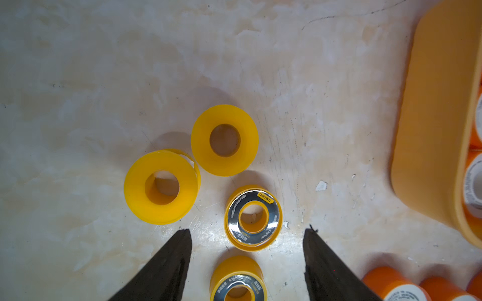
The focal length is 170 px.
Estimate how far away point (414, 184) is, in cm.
16.3
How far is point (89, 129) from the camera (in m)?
0.150
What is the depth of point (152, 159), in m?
0.135
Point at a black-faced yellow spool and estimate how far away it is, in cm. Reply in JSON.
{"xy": [238, 275], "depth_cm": 15.5}
